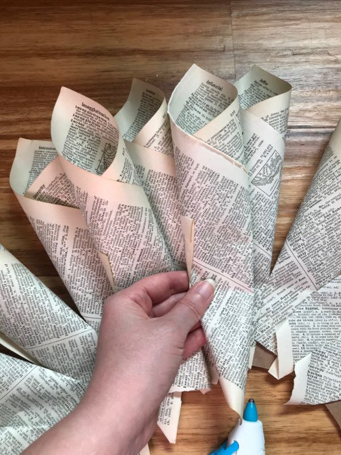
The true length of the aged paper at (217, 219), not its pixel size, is 0.23 m.
